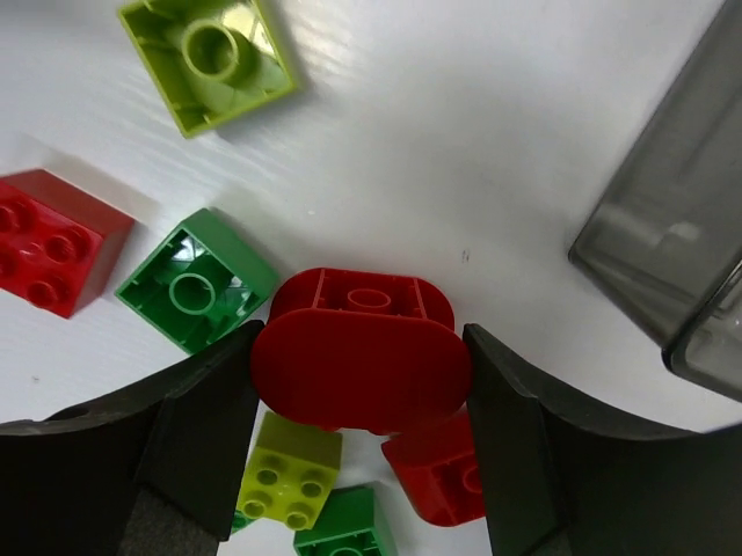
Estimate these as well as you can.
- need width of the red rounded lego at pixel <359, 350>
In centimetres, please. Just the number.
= 5.8
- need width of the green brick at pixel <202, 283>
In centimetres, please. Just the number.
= 3.6
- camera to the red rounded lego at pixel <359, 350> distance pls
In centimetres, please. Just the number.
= 12.2
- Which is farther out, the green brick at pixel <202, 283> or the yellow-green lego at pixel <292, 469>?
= yellow-green lego
